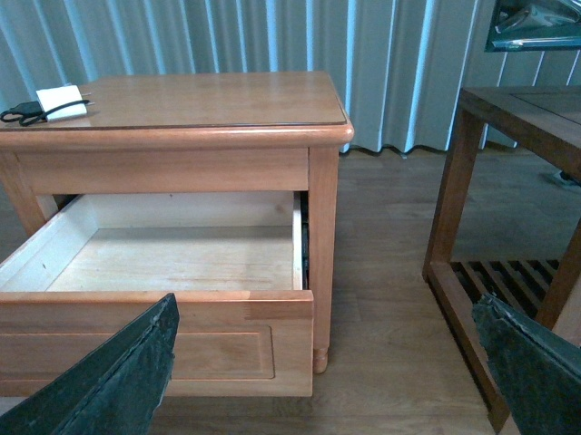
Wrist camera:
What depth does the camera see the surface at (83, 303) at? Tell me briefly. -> 31.6 cm from the camera.
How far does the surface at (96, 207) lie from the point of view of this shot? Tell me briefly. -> Roughly 58.6 cm.
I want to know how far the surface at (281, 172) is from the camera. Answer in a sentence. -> I'd say 46.1 cm.
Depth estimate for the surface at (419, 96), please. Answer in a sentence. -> It's 149.1 cm away.
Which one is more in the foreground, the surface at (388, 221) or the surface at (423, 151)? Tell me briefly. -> Should be the surface at (388, 221).
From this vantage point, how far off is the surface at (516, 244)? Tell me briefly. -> Somewhere near 103.1 cm.
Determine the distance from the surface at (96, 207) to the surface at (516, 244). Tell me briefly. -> 106.8 cm
